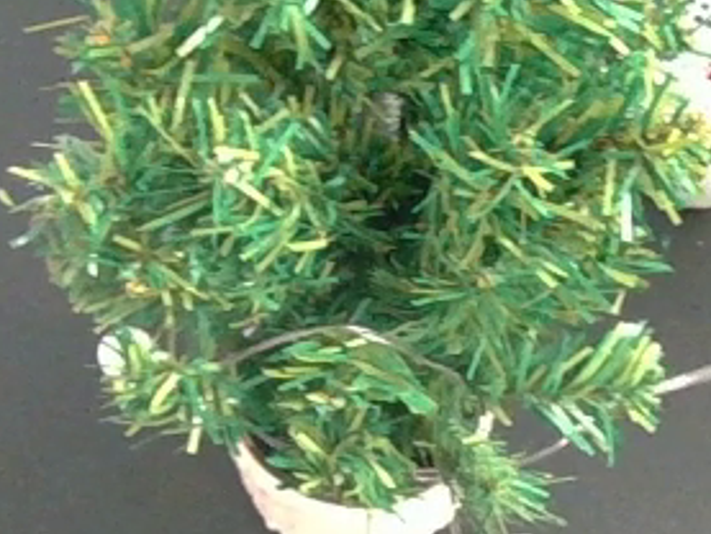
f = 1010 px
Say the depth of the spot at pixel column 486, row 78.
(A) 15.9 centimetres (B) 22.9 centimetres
(B)
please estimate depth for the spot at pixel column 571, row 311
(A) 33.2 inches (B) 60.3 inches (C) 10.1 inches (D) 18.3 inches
(C)
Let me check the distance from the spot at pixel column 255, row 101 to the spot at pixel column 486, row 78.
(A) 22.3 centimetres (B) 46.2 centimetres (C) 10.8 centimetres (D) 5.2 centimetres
(D)
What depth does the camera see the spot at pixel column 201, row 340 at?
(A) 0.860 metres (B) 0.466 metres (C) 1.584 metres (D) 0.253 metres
(D)
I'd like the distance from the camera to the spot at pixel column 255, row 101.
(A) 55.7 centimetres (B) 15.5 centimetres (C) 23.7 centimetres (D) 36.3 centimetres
(C)
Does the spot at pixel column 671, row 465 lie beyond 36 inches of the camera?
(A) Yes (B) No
(B)
